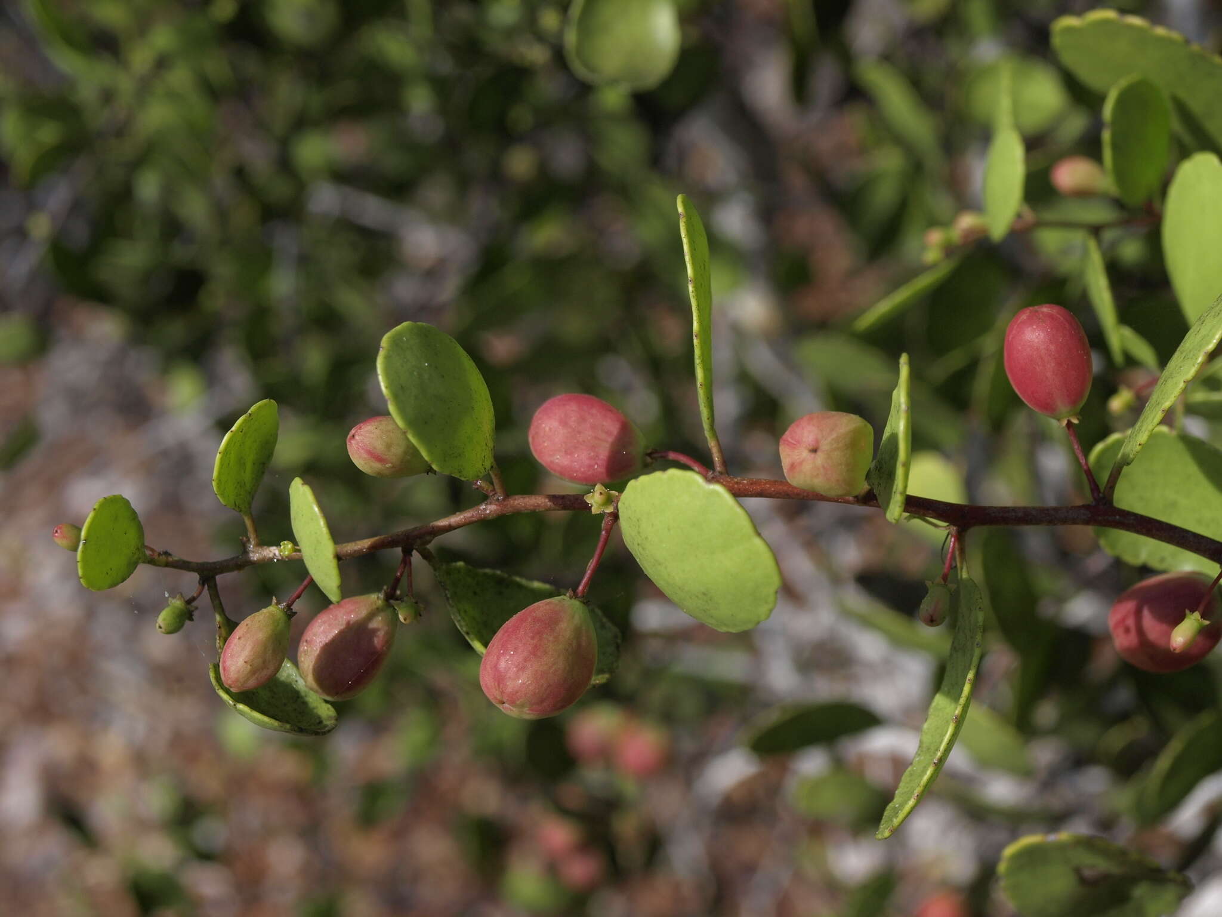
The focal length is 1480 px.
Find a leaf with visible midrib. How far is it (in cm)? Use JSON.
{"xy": [944, 707], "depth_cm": 13.1}
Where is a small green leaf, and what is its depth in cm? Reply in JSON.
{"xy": [700, 312], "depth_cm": 12.6}
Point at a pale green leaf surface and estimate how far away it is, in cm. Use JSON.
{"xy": [700, 548], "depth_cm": 12.1}
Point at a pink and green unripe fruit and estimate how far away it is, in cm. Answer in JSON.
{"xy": [540, 659], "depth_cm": 13.5}
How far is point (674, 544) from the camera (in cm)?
12.3
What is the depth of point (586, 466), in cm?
14.0
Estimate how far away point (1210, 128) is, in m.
0.17
